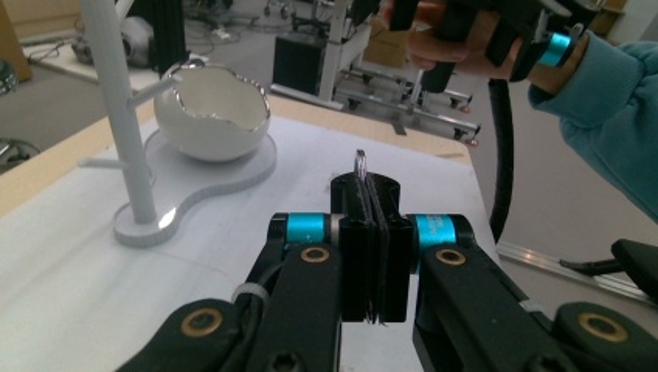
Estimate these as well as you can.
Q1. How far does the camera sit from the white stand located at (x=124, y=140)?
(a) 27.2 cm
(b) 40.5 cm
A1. a

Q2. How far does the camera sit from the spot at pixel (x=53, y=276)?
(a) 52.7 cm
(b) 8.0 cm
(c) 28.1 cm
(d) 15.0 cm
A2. c

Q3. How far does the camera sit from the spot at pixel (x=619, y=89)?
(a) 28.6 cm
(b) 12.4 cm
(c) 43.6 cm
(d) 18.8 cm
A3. a

